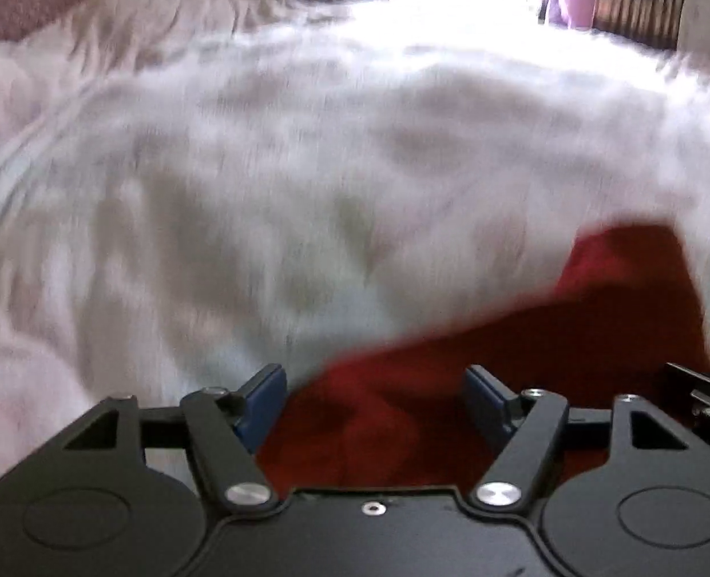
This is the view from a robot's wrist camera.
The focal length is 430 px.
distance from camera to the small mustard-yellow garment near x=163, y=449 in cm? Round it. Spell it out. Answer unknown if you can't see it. unknown
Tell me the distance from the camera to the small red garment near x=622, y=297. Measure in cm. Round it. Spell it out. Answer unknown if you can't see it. fifteen centimetres
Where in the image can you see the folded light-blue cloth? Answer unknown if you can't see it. unknown
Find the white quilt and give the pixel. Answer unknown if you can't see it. x=250, y=154
